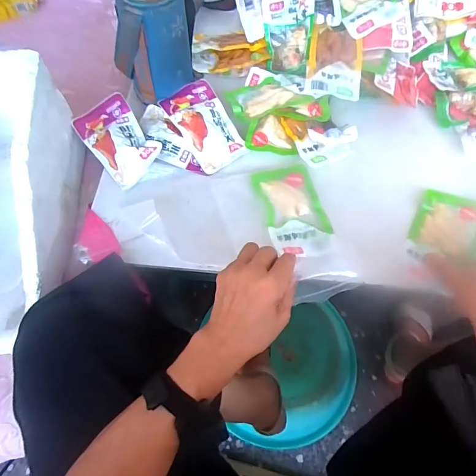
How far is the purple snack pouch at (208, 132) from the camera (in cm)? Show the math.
Edge pixels: (181, 88), (229, 164)
Physical size ~ 13.1 cm
Size in pixels = sqrt((229 - 181)**2 + (164 - 88)**2) = 90 px
Focal length ~ 340 px
Distance = focal length * physical size / size in pixels = 340 * 13.1 / 90 = 49.5 cm
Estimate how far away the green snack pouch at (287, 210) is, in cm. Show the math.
Edge pixels: (279, 168), (309, 257)
Physical size ~ 12.2 cm
Size in pixels = sqrt((309 - 279)**2 + (257 - 168)**2) = 94 px
Distance = focal length * physical size / size in pixels = 340 * 12.2 / 94 = 44.1 cm
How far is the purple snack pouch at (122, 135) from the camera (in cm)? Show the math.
Edge pixels: (93, 108), (145, 173)
Physical size ~ 12.0 cm
Size in pixels = sqrt((145 - 93)**2 + (173 - 108)**2) = 83 px
Distance = focal length * physical size / size in pixels = 340 * 12.0 / 83 = 49.2 cm
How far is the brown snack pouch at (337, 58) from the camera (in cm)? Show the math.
Edge pixels: (340, 26), (340, 99)
Physical size ~ 11.2 cm
Size in pixels = 99 - 26 = 73 px
Distance = focal length * physical size / size in pixels = 340 * 11.2 / 73 = 52.2 cm
